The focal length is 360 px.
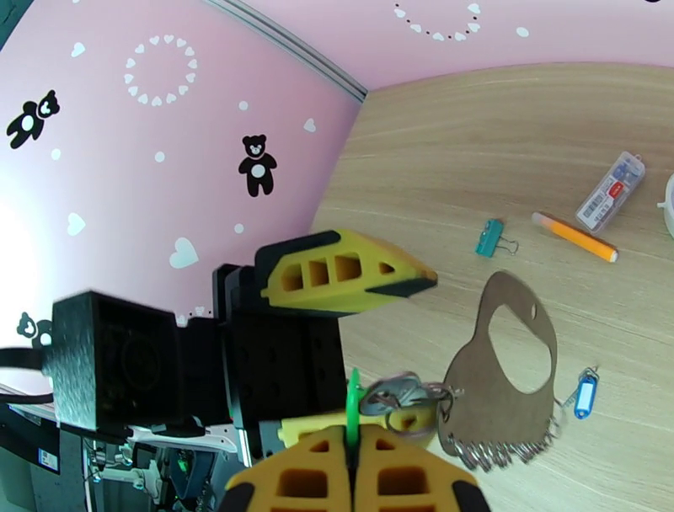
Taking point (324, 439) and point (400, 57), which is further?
point (400, 57)

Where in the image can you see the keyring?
[506,354]

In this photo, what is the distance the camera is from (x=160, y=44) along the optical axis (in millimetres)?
597

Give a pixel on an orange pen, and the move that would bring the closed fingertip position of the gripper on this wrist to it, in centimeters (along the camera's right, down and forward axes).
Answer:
[573, 236], offset (27.3, -8.5, 27.8)

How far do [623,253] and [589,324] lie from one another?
0.317 feet

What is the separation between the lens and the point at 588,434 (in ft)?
0.930

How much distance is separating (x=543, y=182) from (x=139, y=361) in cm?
50.0

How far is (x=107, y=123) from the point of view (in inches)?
22.60

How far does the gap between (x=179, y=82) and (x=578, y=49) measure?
2.659 feet

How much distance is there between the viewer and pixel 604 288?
1.076ft

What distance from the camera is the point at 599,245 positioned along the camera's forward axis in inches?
13.24

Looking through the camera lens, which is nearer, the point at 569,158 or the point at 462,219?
the point at 569,158

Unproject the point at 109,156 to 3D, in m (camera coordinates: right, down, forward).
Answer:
(-0.512, -0.234, 0.594)

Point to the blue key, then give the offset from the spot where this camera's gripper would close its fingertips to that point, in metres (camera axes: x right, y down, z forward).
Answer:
[583,396], offset (0.256, 0.095, 0.211)

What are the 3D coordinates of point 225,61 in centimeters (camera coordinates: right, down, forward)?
(-29.6, -49.0, 70.1)

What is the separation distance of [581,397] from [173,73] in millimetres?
939

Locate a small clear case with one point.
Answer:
(611, 192)

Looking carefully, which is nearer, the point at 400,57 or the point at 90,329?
the point at 90,329

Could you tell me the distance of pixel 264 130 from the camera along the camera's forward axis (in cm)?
79.8

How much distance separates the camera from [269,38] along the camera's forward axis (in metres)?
0.748

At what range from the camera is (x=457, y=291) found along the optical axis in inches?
19.21

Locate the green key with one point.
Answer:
(351,403)

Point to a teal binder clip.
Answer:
(489, 238)
